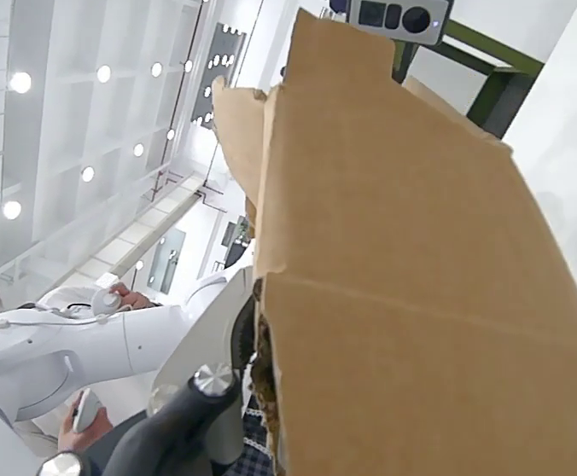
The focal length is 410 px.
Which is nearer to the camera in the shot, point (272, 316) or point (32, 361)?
point (272, 316)

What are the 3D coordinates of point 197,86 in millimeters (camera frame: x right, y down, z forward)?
(-1484, -2413, 6639)

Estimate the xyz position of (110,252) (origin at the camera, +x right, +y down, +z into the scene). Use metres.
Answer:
(-2.651, 0.236, 5.924)

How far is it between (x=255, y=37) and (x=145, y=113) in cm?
202.9

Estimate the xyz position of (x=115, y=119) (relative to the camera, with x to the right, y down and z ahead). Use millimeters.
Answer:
(-2387, -1606, 5590)

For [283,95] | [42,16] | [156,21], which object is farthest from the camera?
[156,21]

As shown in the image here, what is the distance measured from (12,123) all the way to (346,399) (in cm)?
532.7

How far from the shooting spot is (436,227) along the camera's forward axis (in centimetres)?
7.9

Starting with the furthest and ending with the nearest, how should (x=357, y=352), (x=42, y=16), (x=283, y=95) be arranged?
(x=42, y=16) → (x=283, y=95) → (x=357, y=352)

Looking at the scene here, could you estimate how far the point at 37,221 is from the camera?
4.754m

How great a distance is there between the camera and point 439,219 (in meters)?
0.080

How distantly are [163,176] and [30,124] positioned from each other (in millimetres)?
2616

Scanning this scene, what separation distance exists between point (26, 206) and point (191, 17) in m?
3.819

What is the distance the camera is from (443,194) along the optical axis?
0.282 feet

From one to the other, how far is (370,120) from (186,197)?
653.4 centimetres

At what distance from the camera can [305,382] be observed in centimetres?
5.9

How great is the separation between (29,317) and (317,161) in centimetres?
55.6

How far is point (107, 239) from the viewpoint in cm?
607.2

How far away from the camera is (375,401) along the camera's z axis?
59 mm

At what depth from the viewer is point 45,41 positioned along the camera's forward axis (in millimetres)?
4081

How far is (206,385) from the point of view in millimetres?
82

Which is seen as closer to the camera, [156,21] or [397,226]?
[397,226]

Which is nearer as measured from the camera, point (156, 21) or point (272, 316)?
point (272, 316)
